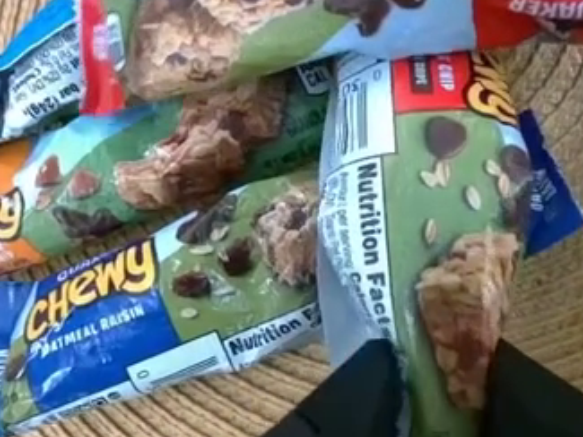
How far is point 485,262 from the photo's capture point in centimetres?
9.1

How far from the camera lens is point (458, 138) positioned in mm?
100

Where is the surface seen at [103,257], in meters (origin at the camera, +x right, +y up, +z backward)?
(-0.040, -0.009, -0.133)

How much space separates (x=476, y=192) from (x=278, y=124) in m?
0.05

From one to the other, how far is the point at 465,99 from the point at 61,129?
9.2 centimetres

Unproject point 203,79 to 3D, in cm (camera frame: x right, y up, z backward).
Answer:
(-1.7, 2.7, -12.2)

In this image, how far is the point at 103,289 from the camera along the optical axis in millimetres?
126

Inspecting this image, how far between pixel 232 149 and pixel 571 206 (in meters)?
0.07

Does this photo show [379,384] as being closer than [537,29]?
Yes

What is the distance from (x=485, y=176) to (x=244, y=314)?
0.177 feet

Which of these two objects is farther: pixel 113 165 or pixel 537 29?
pixel 113 165

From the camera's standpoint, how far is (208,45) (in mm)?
117

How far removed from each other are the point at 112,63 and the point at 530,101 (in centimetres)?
9.5

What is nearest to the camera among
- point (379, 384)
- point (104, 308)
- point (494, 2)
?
point (379, 384)

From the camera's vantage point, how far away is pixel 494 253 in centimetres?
9.2

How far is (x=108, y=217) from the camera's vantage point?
0.446 ft

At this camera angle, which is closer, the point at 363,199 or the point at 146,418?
the point at 363,199

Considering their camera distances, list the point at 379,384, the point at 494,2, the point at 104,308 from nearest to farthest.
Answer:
the point at 379,384
the point at 494,2
the point at 104,308

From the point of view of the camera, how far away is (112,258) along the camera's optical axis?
13.0 centimetres

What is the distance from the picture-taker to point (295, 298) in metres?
0.12

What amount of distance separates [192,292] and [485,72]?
0.234 feet

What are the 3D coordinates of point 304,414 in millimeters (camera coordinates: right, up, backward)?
(2, -25, -73)

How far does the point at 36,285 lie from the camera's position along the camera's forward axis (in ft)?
0.45
